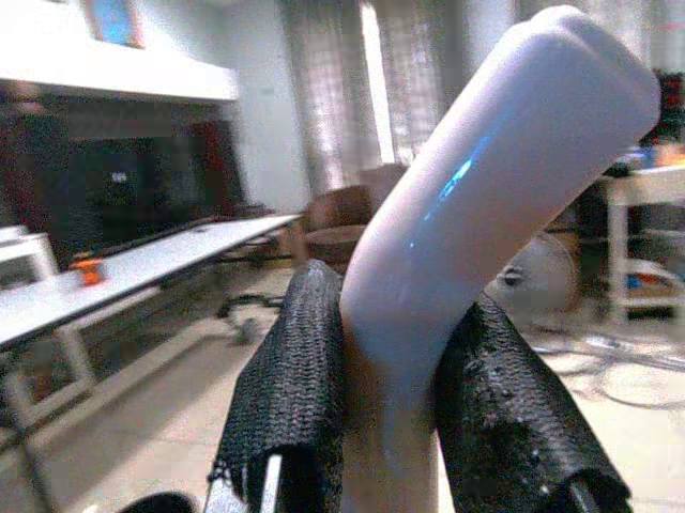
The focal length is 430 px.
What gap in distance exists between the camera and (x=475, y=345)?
0.068 m

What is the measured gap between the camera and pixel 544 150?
0.063m

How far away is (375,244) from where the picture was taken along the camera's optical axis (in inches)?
2.78

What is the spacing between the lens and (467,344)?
6.9 centimetres

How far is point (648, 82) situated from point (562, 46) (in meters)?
0.016

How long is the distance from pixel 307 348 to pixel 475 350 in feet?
0.085

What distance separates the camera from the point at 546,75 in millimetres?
62

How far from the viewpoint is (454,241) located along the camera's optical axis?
0.215ft

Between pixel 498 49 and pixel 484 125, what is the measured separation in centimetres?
1.4

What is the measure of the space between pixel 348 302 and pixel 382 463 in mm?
32

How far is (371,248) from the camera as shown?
71 mm

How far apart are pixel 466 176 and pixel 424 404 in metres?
0.040

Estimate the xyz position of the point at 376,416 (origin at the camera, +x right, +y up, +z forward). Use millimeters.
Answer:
(6, -29, 76)

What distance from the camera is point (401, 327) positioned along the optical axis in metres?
0.070

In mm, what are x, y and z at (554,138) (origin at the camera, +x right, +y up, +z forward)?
(31, 17, 63)

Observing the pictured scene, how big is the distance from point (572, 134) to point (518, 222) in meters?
0.015

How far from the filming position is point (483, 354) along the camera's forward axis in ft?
0.217

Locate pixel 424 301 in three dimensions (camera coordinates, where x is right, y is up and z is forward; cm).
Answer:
(1.3, -0.8, 6.8)
